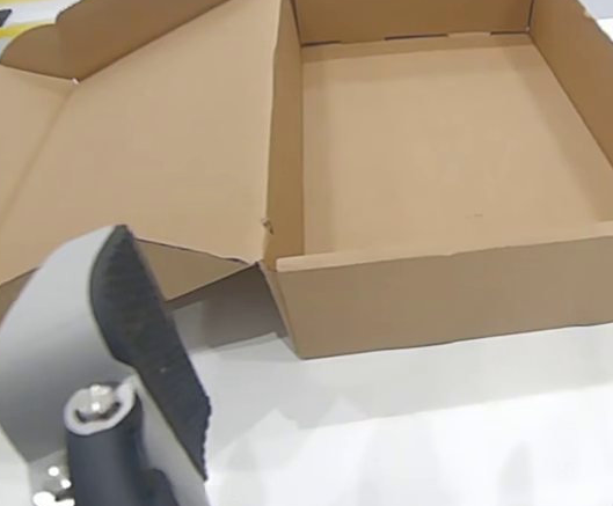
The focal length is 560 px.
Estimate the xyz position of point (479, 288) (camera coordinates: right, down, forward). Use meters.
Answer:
(0.078, 0.016, 0.244)

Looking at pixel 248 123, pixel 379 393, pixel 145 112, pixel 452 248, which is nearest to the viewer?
pixel 452 248

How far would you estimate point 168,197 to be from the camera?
0.311m

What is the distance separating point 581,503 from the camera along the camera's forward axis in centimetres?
21.6

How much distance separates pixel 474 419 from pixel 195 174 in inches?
7.58

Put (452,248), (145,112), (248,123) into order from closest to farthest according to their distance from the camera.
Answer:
(452,248) < (248,123) < (145,112)

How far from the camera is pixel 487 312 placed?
10.14 inches

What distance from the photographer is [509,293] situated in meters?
0.247

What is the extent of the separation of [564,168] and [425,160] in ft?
0.305

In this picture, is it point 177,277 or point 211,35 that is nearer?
point 177,277

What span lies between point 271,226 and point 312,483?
11.7 centimetres

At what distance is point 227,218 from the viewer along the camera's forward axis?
26.8 centimetres

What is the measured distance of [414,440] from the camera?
0.812 ft

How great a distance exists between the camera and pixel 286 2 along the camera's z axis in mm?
434

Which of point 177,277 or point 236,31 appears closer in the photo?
point 177,277

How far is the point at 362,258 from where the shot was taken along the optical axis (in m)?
0.230

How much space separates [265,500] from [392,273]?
4.39 inches

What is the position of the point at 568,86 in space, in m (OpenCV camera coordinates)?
(0.198, -0.127, 0.396)

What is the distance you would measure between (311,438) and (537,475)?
0.332ft

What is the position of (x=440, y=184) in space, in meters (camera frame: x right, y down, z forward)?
(0.088, -0.045, 0.355)

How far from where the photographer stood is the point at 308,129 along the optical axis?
0.415 metres

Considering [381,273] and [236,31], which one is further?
[236,31]

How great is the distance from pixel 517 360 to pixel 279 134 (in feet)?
0.603
